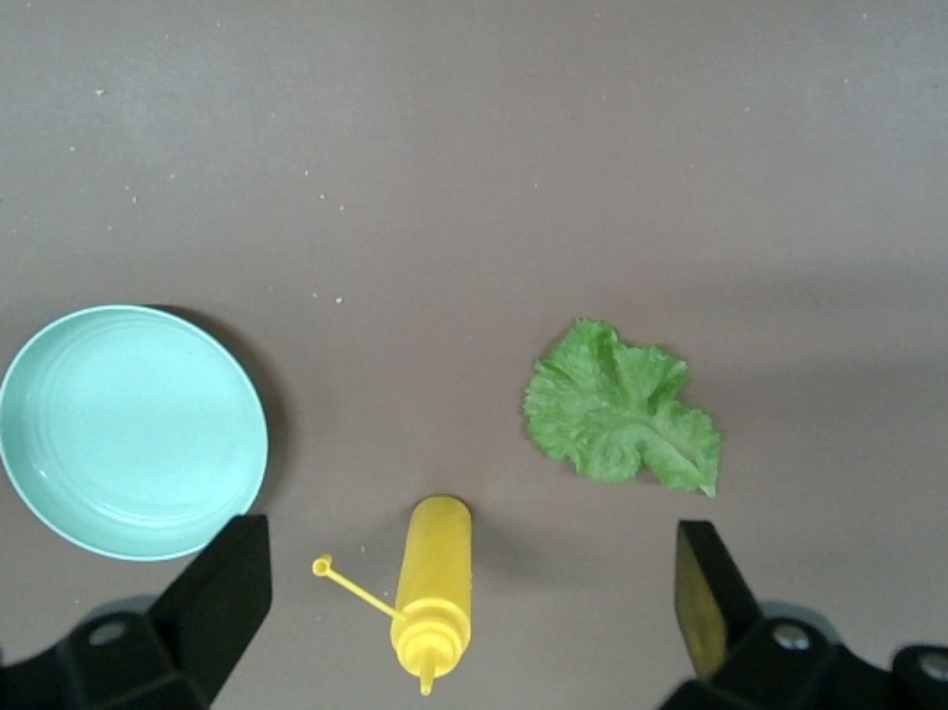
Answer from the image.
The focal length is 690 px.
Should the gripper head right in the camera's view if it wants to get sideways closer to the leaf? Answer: yes
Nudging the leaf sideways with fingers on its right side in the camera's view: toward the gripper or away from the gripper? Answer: toward the gripper
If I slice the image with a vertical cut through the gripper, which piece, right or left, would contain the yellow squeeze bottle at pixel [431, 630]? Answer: left
